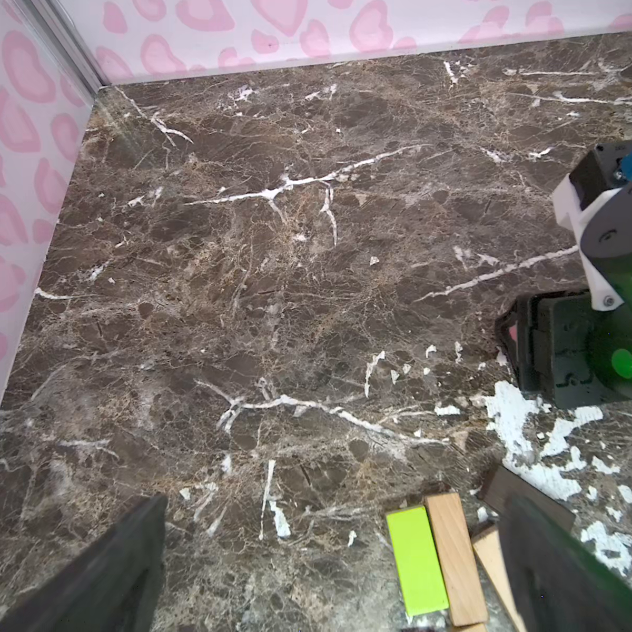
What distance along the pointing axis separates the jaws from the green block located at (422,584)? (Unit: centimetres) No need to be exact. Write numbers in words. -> eight centimetres
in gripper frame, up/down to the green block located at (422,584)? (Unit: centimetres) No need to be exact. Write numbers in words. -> down by eighteen centimetres
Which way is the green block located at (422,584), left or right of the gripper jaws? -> right
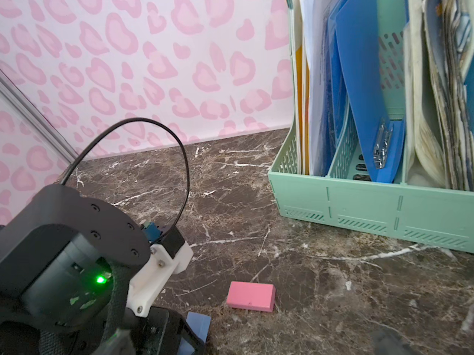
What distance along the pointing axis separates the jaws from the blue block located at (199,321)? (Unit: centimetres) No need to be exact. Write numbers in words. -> sixteen centimetres
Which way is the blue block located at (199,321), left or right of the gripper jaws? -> left
